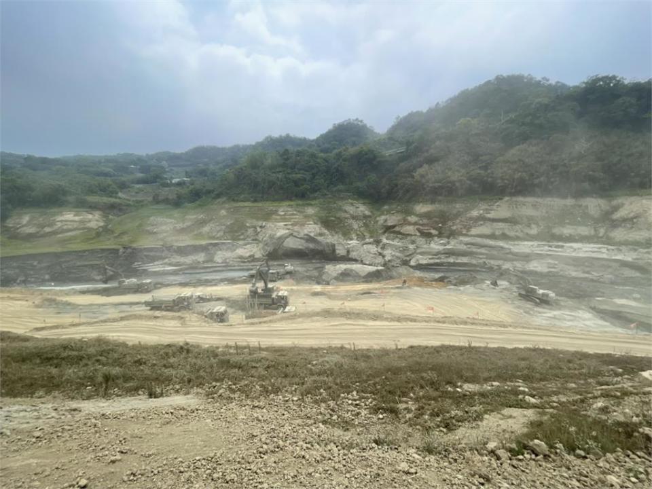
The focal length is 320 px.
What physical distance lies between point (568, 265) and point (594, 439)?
3119 cm

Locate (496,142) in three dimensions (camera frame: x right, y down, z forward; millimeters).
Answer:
(29910, -17779, 55281)

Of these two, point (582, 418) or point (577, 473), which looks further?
point (582, 418)

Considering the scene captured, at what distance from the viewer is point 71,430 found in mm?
6992

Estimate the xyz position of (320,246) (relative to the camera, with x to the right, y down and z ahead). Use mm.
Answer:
(-771, 317, 42156)

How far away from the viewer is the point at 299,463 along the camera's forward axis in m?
5.74

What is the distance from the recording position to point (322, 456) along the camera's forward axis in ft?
19.3

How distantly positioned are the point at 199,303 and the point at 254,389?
18502mm

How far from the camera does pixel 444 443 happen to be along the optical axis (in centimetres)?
621

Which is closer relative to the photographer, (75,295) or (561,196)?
(75,295)

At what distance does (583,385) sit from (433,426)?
646 centimetres

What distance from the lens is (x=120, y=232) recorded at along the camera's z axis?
169 feet

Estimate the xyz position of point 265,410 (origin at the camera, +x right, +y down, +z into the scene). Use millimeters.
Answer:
(-1489, 4068, 7734)

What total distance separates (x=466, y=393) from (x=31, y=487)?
9445 mm

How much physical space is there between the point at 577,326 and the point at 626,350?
463 centimetres

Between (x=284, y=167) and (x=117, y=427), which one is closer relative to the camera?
(x=117, y=427)

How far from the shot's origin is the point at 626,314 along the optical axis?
70.2 ft

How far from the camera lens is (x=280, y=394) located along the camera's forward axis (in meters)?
8.61

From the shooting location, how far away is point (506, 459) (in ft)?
18.5

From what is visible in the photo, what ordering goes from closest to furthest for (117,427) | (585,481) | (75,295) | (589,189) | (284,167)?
(585,481) → (117,427) → (75,295) → (589,189) → (284,167)

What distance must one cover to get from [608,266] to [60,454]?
39056 mm

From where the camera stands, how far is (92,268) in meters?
38.6

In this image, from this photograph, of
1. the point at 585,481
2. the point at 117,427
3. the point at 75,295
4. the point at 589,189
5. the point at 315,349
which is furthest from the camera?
the point at 589,189
